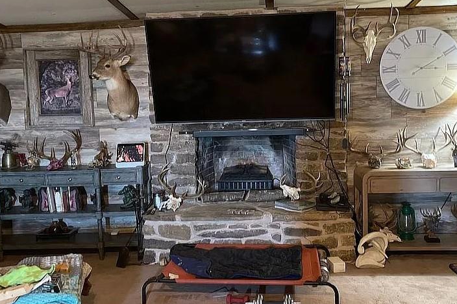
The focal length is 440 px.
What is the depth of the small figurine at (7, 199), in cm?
462.1
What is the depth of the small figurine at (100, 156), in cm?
462.5
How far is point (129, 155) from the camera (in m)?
4.559
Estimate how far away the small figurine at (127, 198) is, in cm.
455.5
